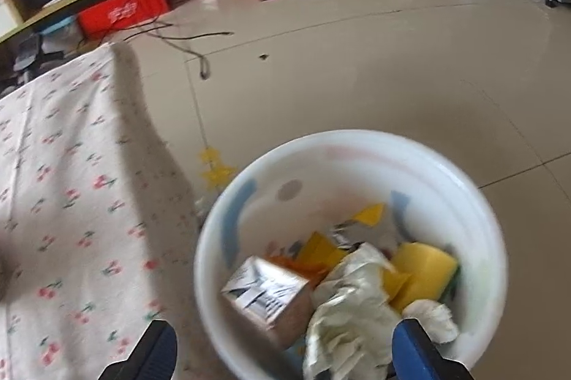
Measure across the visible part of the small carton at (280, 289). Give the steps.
True span ~ 3.8 cm
Edge pixels: (252, 322), (296, 272)
Span in pixels = sqrt((296 - 252)**2 + (322 - 272)**2) = 67 px
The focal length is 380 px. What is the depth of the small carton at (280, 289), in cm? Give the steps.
Distance = focal length * true span / span in pixels = 380 * 3.8 / 67 = 21.6 cm
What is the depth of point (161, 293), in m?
0.21
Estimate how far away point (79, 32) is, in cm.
93.9
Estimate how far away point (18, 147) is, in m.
0.28
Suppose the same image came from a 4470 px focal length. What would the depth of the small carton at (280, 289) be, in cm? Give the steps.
Distance = focal length * true span / span in pixels = 4470 * 3.8 / 67 = 253.5 cm
